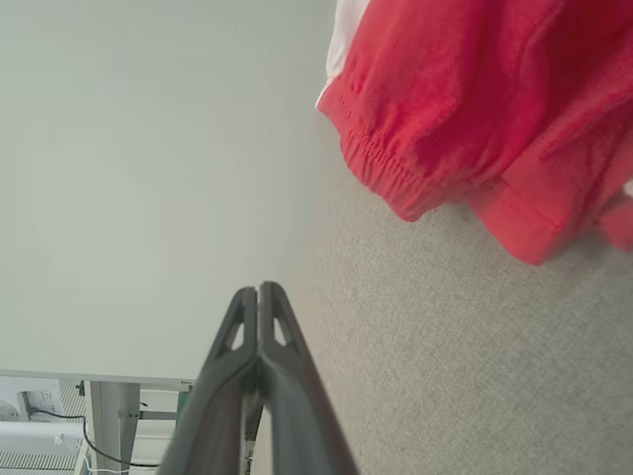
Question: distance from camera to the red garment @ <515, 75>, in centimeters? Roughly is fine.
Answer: 12 centimeters

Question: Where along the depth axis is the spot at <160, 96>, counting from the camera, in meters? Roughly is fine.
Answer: 0.66 meters

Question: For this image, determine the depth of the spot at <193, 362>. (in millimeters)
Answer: 929 millimeters

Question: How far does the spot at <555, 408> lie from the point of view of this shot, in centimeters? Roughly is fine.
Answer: 16 centimeters

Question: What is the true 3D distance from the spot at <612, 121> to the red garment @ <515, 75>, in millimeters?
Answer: 29 millimeters

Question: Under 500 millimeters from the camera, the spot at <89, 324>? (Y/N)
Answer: N

